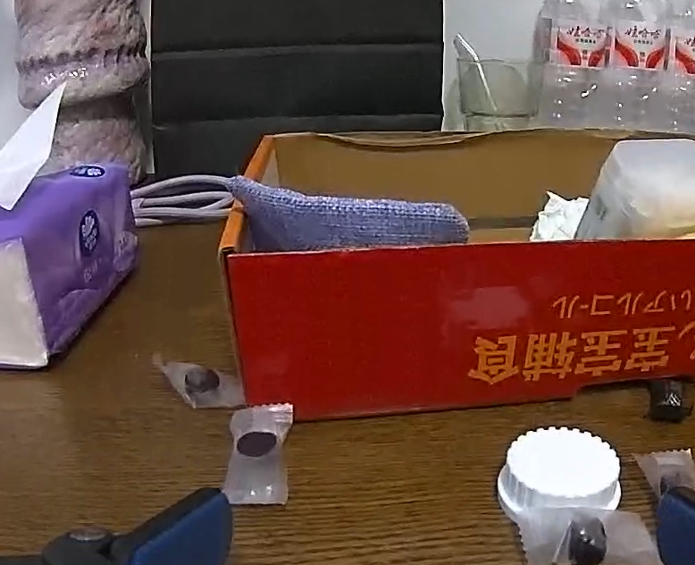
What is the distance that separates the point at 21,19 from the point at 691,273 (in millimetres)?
585

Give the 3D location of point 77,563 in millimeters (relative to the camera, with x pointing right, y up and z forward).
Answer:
(-40, -39, 85)

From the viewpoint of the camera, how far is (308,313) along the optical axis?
0.766 feet

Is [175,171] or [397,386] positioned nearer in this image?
[397,386]

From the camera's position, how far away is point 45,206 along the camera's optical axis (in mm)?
309

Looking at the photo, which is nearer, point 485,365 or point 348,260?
point 348,260

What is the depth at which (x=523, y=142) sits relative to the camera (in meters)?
0.442

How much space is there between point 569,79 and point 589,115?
0.143ft

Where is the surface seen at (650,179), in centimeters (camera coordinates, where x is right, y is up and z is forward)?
(13.7, 4.9, 28.1)

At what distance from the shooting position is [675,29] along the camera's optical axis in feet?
1.912

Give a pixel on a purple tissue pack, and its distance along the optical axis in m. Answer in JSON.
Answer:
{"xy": [20, 276], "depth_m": 0.284}

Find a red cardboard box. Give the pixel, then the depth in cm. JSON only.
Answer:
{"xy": [574, 321], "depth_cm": 24.2}

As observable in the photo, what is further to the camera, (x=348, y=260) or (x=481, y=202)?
(x=481, y=202)

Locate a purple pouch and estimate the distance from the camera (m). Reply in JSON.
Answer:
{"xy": [351, 214], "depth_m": 0.233}

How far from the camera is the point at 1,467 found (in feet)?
0.773

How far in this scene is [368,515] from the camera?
206mm

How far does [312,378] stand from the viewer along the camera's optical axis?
245 millimetres

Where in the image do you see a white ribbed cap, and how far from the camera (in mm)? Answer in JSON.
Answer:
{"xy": [563, 468], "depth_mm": 197}

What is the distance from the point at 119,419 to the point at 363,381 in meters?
0.105

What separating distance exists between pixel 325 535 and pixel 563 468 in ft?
0.257

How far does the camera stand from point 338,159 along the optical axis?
440mm
